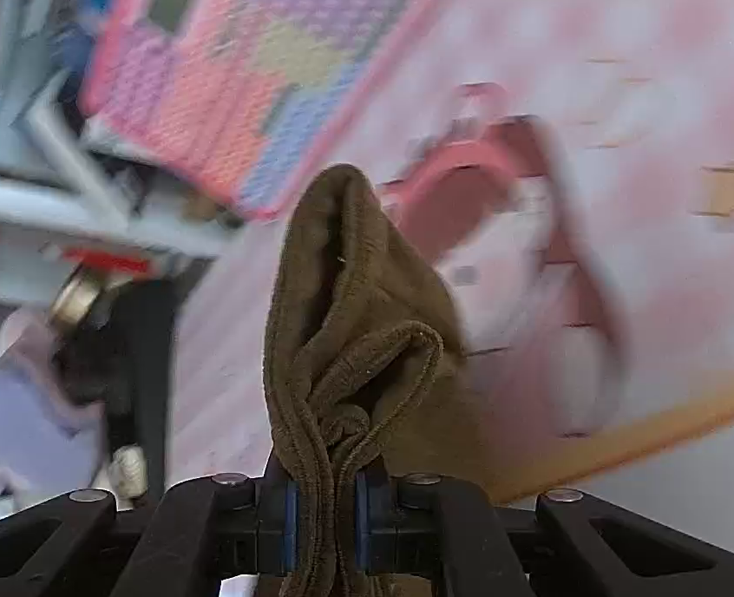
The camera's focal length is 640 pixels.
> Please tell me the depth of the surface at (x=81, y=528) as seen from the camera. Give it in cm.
7.5 centimetres
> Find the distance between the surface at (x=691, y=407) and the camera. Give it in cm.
19.6 centimetres
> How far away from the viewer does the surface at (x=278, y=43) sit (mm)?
453 millimetres
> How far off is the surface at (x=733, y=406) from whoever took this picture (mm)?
181 millimetres
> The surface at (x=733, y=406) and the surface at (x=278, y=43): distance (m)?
0.395 metres
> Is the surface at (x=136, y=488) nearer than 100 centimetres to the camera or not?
yes
